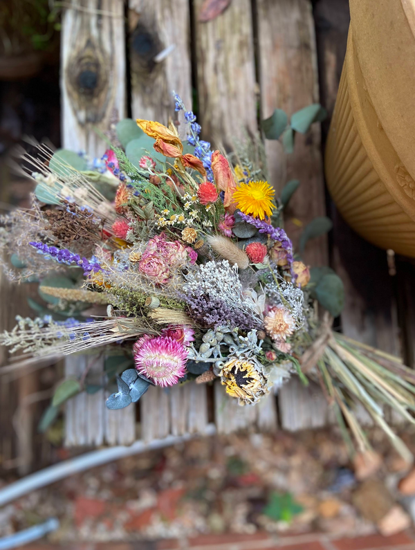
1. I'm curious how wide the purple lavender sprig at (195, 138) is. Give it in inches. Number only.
0.7
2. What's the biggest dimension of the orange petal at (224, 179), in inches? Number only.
2.3
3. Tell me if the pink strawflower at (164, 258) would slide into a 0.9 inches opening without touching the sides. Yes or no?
no
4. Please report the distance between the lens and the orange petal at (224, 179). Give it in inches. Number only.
20.2
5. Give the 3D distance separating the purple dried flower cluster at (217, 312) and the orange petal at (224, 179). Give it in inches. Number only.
4.8
